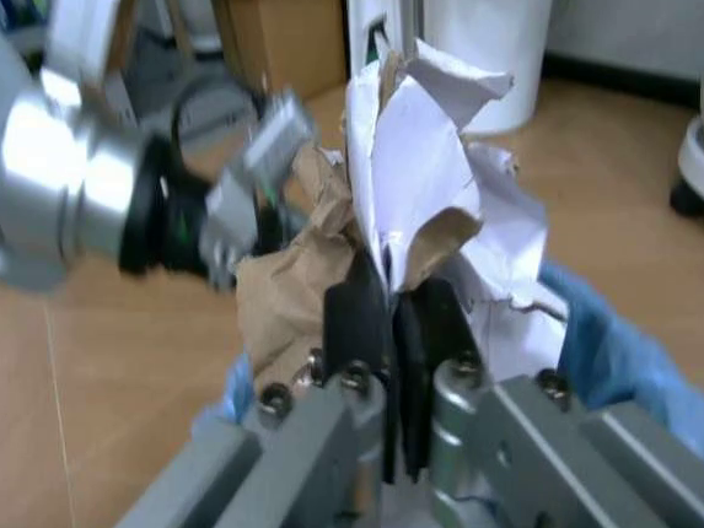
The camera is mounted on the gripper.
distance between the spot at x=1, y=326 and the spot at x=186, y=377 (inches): 21.3
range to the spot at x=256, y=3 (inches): 53.9
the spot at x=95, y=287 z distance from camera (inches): 37.3
